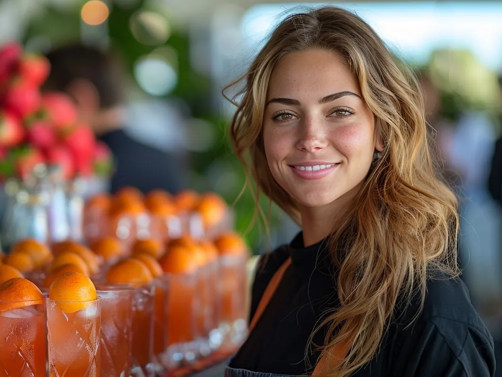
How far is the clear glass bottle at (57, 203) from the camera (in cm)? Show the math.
Edge pixels: (54, 164), (60, 241)
Real size ≈ 23.1 cm
Size in the image = sqrt((60 - 54)^2 + (241 - 164)^2) = 77 px
Focal length ≈ 750 px
Distance from the camera = focal length * real size / size in the image = 750 * 23.1 / 77 = 225.0 cm
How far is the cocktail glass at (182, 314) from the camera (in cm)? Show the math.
Edge pixels: (181, 273), (182, 368)
Real size ≈ 21.7 cm
Size in the image = sqrt((182 - 181)^2 + (368 - 273)^2) = 95 px
Distance from the camera = focal length * real size / size in the image = 750 * 21.7 / 95 = 171.3 cm
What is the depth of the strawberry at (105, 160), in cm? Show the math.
Edge pixels: (102, 141), (102, 175)
Real size ≈ 13.5 cm
Size in the image = 175 - 141 = 34 px
Distance from the camera = focal length * real size / size in the image = 750 * 13.5 / 34 = 297.8 cm
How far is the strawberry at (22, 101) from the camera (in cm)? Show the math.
Edge pixels: (5, 101), (40, 101)
Real size ≈ 11.7 cm
Size in the image = 40 - 5 = 35 px
Distance from the camera = focal length * real size / size in the image = 750 * 11.7 / 35 = 250.7 cm
